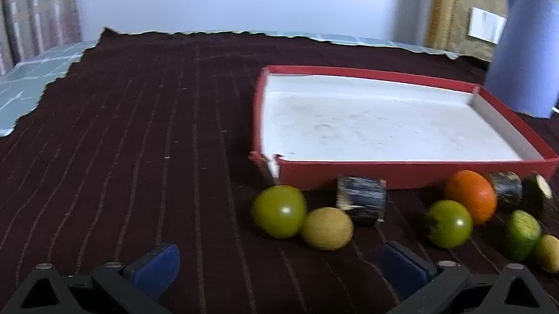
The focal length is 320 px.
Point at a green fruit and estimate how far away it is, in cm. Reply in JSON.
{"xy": [278, 211], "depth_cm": 19.0}
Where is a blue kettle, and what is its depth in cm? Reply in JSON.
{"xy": [528, 74], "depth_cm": 39.0}
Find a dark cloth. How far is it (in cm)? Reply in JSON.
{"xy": [131, 154], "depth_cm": 26.5}
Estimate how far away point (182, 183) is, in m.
0.238
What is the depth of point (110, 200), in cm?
21.3
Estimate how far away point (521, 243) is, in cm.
17.8
